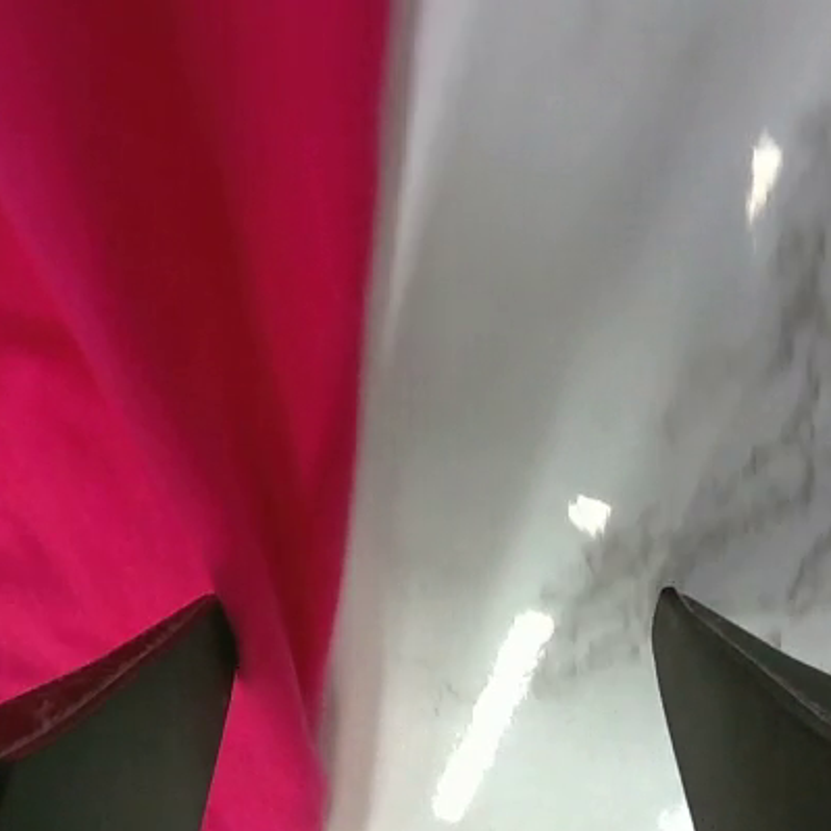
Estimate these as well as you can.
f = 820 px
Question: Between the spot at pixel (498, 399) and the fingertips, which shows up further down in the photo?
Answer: the fingertips

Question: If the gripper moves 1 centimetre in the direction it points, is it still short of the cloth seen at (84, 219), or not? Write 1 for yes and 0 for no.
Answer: 1

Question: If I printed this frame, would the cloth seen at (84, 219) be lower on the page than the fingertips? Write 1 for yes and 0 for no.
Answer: 0

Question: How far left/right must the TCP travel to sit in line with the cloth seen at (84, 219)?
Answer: 5.3 centimetres left

